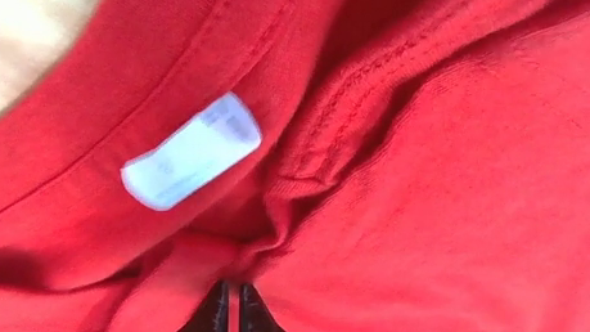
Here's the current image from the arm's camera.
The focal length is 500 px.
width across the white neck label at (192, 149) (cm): 1.2
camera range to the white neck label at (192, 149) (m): 0.098
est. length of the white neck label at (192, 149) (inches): 1.1
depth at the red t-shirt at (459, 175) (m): 0.121
